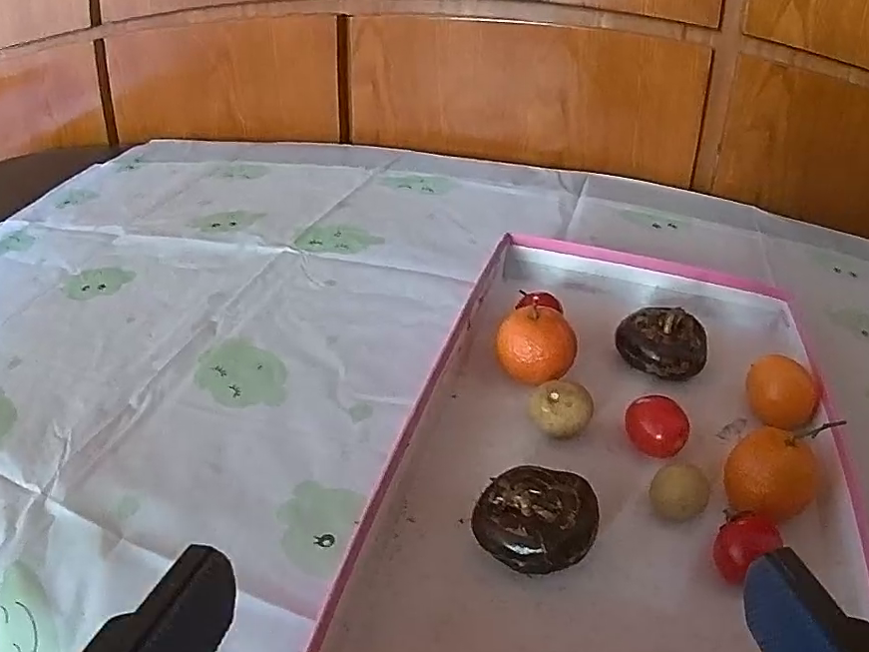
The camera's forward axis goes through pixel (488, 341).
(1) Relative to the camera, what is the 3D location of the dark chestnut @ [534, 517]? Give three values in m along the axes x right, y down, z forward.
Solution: (0.017, 0.052, 0.208)
